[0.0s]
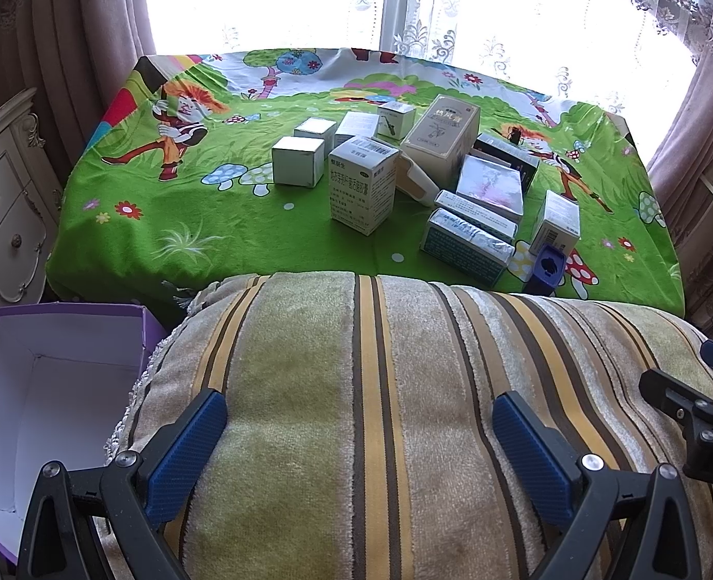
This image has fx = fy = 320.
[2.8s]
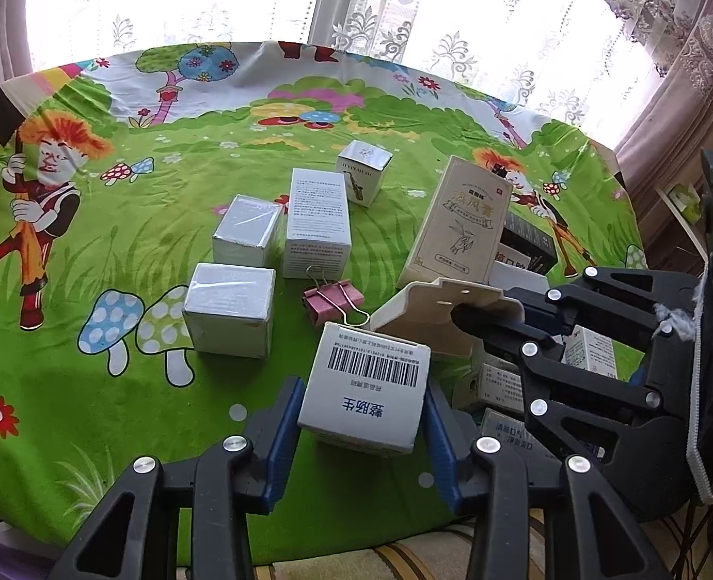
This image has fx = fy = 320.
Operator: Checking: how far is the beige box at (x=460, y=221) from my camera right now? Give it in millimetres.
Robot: 193
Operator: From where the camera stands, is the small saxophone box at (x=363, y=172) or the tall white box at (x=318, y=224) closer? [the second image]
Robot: tall white box
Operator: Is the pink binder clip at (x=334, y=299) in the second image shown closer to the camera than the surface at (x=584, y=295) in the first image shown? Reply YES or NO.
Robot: YES
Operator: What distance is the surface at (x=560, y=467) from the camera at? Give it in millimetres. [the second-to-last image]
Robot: 62
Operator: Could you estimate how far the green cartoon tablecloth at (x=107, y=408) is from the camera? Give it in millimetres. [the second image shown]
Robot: 130
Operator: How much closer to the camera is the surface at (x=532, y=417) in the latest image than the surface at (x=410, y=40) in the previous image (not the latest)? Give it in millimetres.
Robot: 475
